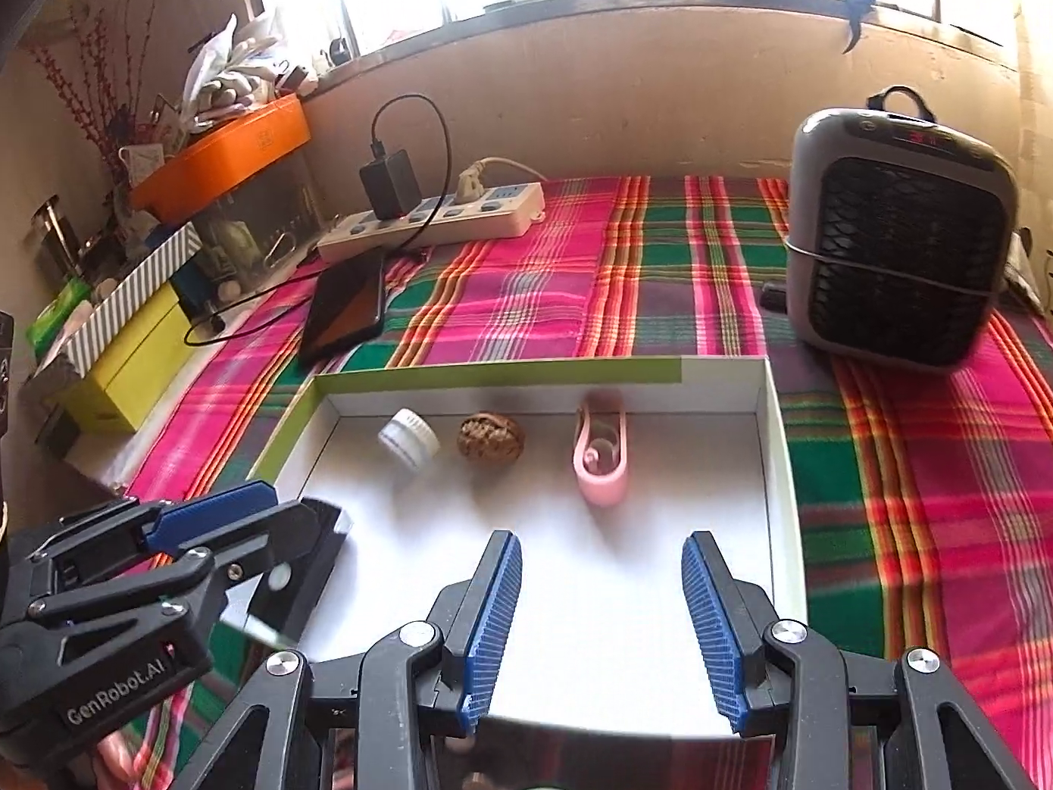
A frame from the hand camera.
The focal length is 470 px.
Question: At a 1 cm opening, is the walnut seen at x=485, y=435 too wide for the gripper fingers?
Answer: yes

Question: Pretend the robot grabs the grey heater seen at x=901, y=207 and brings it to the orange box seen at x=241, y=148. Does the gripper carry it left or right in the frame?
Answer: left

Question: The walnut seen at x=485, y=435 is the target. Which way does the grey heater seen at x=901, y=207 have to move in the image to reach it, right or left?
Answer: left

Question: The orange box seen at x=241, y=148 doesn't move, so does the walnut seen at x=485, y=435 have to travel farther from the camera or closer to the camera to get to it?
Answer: farther

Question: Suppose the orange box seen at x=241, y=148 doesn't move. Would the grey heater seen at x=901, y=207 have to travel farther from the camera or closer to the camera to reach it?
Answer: farther

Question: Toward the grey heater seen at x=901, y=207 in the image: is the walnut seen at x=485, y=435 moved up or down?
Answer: up

